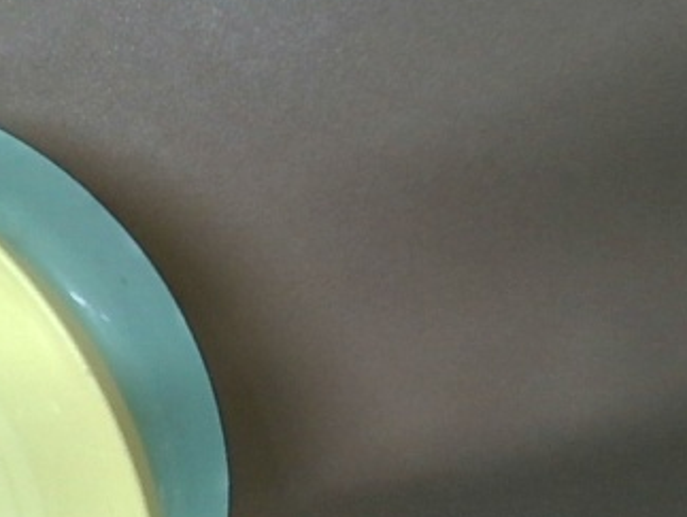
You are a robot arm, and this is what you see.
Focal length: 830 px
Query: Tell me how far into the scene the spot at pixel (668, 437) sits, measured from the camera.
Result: 6.7 inches
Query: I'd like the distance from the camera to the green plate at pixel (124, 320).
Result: 6.9 inches
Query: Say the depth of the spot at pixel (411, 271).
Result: 6.8 inches
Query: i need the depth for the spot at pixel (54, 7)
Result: 6.8 inches
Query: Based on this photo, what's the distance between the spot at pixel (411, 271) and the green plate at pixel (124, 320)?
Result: 2.4 inches
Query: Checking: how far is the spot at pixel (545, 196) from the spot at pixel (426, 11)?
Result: 1.6 inches
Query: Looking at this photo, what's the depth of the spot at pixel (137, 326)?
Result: 6.9 inches
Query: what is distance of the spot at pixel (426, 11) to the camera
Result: 6.4 inches
